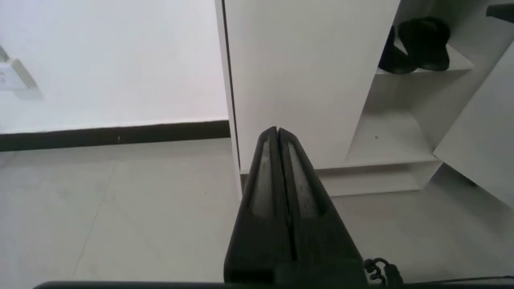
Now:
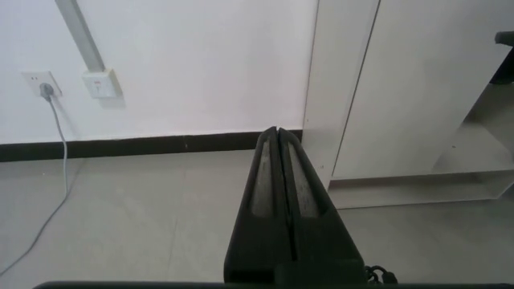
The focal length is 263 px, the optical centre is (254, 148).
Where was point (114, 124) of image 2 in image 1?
[35, 117]
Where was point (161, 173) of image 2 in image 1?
[87, 166]
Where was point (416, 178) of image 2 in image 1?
[345, 169]
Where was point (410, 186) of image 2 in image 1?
[337, 178]
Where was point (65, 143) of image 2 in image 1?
out of view
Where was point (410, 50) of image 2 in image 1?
[272, 35]
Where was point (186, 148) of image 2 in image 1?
[115, 140]
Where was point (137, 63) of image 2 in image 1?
[43, 54]
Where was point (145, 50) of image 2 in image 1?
[48, 39]
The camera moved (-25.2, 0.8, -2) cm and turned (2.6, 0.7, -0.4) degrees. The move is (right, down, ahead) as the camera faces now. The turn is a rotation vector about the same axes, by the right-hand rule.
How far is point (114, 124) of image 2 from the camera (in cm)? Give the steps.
Match in image 1: (35, 117)
Lens distortion: small
Without the rotation = (35, 117) rotated by (-2.6, -0.7, 0.4) degrees = (31, 127)
Shift in x = 31 - 114 = -83 px
Pixels from centre = 31 - 254 = -223 px
Depth = (focal length * move right - pixels from centre * move ahead) / shift = (263 * (-25.2) - (-223) * (-2)) / (-83) = (-6627.6 - 446) / (-83) = -7073.6 / (-83) = 85.2 cm
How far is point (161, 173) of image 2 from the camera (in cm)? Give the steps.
Match in image 1: (87, 166)
Lens distortion: small
Without the rotation = (87, 166) rotated by (-2.6, -0.7, 0.4) degrees = (82, 177)
Shift in x = 82 - 161 = -79 px
Pixels from centre = 82 - 254 = -172 px
Depth = (focal length * move right - pixels from centre * move ahead) / shift = (263 * (-25.2) - (-172) * (-2)) / (-79) = (-6627.6 - 344) / (-79) = -6971.6 / (-79) = 88.2 cm
